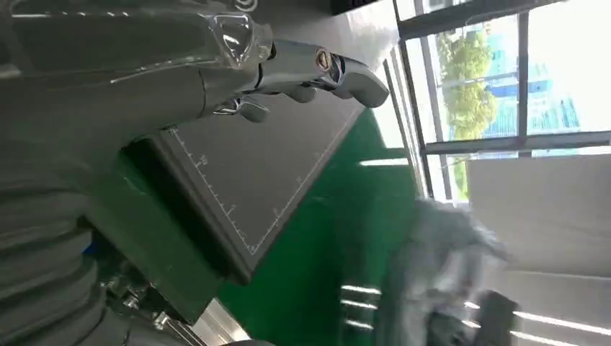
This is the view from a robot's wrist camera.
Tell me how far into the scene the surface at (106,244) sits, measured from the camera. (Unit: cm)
21.1

